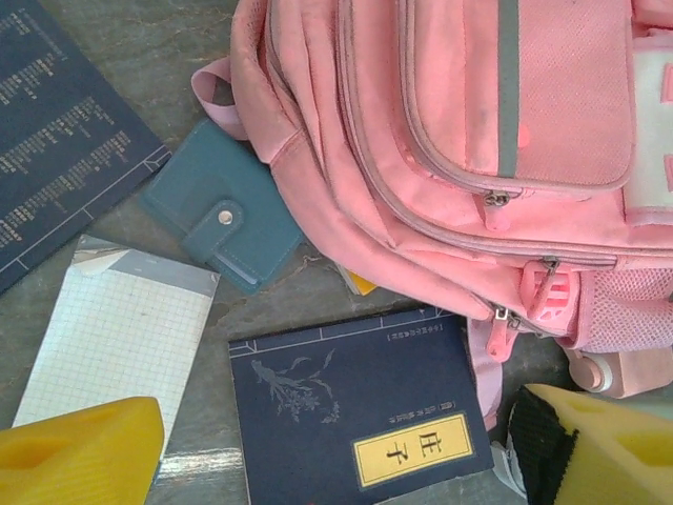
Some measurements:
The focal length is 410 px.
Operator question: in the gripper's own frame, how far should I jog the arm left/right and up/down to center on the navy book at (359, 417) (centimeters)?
1.7 cm to the right / 17.0 cm down

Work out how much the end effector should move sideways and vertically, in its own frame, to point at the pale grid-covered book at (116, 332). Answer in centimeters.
14.2 cm to the left / 8.9 cm down

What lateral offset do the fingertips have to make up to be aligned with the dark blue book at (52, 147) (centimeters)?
18.3 cm to the left

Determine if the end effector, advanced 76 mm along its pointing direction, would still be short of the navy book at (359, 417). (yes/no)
Yes

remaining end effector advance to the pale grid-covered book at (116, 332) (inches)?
Roughly 5.7 in

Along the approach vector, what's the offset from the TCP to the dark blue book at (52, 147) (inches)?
Roughly 7.6 in

